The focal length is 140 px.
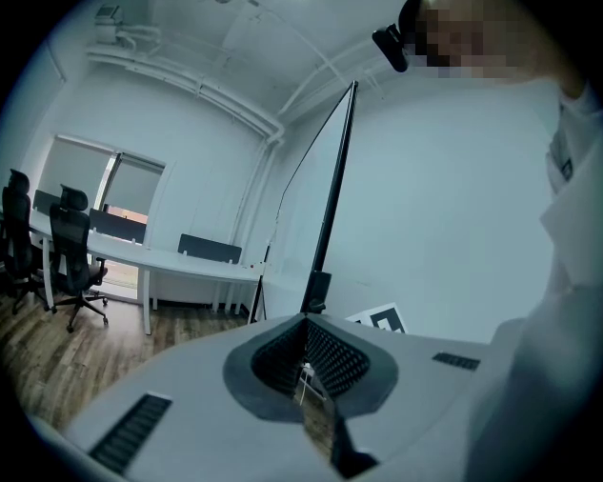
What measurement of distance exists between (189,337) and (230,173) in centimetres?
208.7

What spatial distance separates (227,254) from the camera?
1834 mm

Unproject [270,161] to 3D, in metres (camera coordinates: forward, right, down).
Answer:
(2.091, -0.500, -1.267)

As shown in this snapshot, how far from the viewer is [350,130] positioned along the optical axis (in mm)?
266

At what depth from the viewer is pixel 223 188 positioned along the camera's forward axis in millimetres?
1777

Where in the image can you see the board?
[315, 193]

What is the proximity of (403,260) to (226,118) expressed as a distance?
271.9 centimetres

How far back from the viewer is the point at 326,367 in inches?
3.19

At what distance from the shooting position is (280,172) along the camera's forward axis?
7.273 ft

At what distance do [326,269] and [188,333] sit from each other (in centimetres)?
162.1

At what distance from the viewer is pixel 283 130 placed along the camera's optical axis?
5.759ft

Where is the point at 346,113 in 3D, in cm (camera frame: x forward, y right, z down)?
(27.3, 10.8, -30.9)

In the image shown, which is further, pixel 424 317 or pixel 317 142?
pixel 424 317

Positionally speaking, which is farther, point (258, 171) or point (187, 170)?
point (258, 171)

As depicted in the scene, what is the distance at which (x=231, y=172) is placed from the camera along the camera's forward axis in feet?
5.939

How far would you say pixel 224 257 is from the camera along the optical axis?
181.4cm

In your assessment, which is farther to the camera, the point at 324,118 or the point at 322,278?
the point at 324,118

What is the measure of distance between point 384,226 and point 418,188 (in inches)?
14.26
